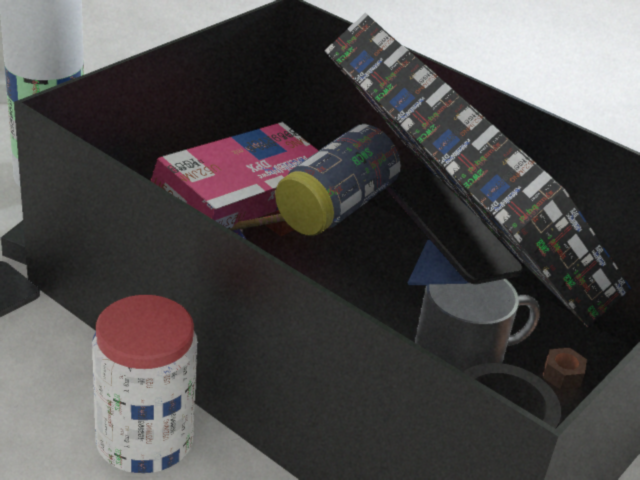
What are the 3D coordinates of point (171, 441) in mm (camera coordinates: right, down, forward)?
(-130, 176, 946)

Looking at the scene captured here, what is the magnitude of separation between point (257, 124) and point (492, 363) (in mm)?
468

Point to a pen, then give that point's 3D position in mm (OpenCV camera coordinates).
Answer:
[257,222], at (-66, -18, 1137)

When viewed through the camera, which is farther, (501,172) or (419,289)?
(419,289)

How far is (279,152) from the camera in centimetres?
121.0

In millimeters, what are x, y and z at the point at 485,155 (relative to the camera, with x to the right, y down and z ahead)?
(132, -68, 863)

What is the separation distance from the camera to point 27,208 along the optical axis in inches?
43.12

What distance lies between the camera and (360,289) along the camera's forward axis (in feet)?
3.937

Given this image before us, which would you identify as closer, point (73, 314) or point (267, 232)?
point (73, 314)

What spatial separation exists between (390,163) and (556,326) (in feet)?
0.960

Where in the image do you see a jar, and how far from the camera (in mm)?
(144, 383), 891 mm

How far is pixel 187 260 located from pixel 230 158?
0.241 meters

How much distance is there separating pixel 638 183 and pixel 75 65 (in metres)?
0.623

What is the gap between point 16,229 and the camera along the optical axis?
1186 mm

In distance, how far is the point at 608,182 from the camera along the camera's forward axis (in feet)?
3.618

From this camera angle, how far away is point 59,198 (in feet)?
3.434

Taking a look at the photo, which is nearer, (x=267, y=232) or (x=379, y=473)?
(x=379, y=473)

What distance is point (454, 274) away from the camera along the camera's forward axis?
41.67 inches

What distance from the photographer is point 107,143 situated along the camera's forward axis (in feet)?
3.775
